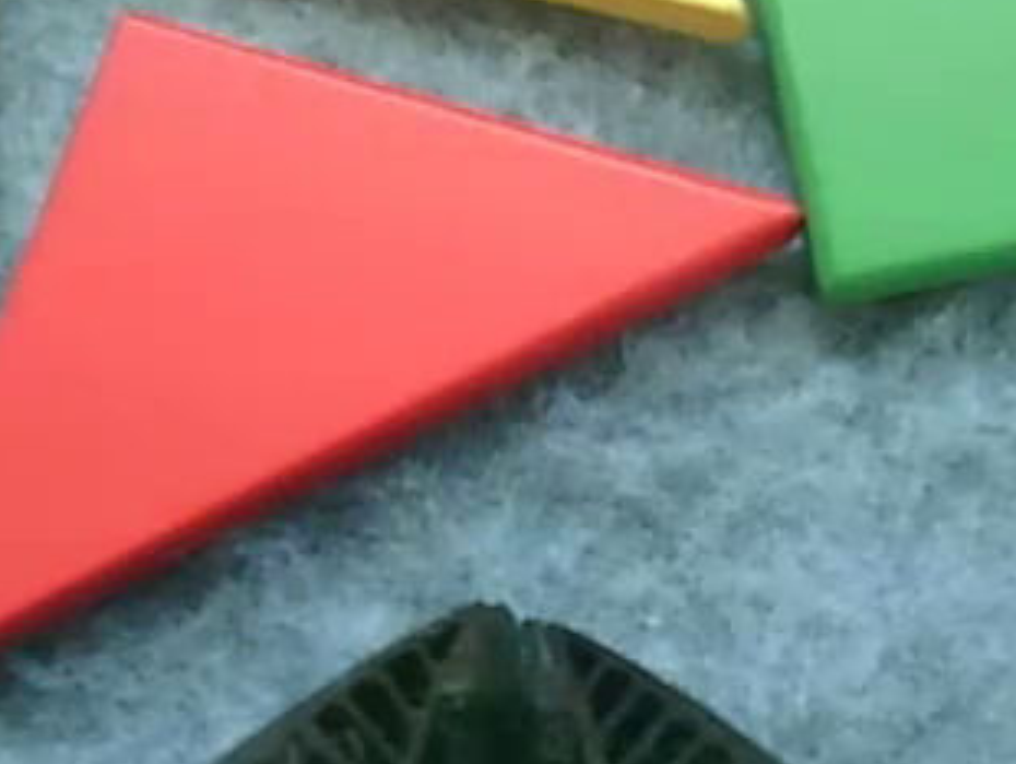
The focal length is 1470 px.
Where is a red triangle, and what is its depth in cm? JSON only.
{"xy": [286, 263], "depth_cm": 13.1}
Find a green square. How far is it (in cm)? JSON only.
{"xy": [984, 93], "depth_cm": 12.8}
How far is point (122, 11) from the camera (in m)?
0.15
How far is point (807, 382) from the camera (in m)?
0.14
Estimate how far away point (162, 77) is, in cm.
13.5
